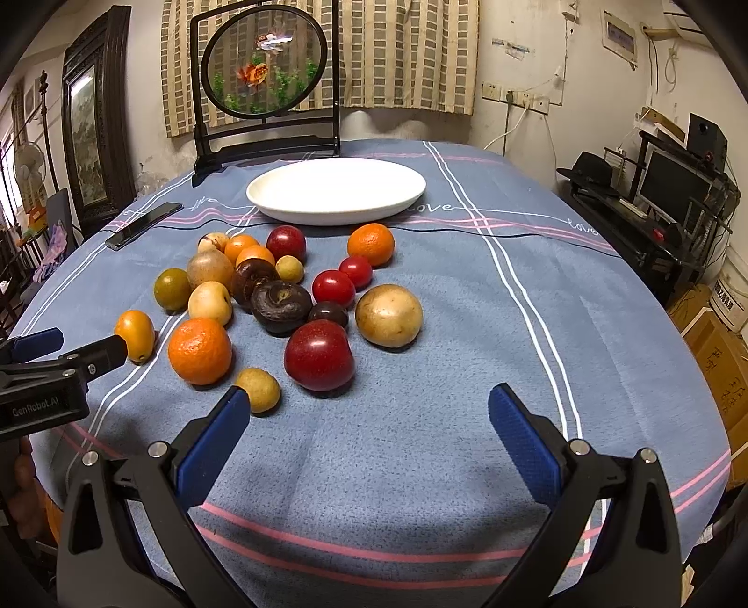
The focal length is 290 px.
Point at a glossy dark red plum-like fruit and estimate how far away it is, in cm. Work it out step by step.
Pixel: (320, 355)
Opposite edges: (306, 322), (328, 391)
Size in the image = sqrt((328 - 306)^2 + (391 - 322)^2) = 72 px
Real size: about 4.1 cm
Depth = focal length * real size / size in the image = 290 * 4.1 / 72 = 16.5 cm
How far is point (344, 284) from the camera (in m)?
0.214
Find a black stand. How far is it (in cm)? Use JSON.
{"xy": [263, 70], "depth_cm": 44.9}
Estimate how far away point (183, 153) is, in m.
1.128
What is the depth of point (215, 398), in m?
0.160
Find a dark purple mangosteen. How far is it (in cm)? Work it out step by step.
Pixel: (282, 305)
Opposite edges: (259, 323), (303, 287)
Size in the image = sqrt((303 - 259)^2 + (323 - 287)^2) = 57 px
Real size: about 4.2 cm
Depth = focal length * real size / size in the image = 290 * 4.2 / 57 = 21.4 cm
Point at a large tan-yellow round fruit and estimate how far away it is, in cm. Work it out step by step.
Pixel: (389, 315)
Opposite edges: (359, 299), (418, 333)
Size in the image = sqrt((418 - 359)^2 + (333 - 299)^2) = 68 px
Real size: about 4.5 cm
Depth = focal length * real size / size in the image = 290 * 4.5 / 68 = 19.2 cm
